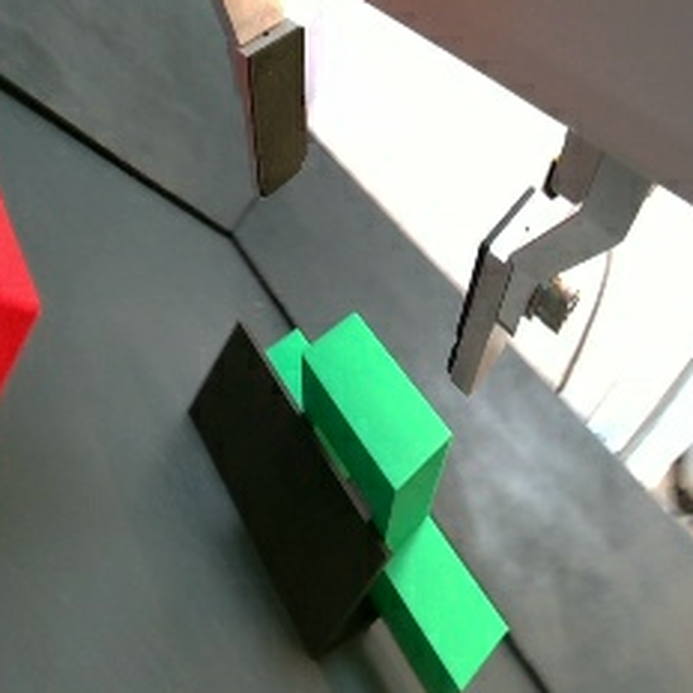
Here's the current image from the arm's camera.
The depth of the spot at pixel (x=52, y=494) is 156 mm.
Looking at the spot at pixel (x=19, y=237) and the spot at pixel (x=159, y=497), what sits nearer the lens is the spot at pixel (x=159, y=497).
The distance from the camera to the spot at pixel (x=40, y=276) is 234 mm.
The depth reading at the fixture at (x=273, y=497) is 219 mm.
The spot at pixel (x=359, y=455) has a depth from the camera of 187 mm.
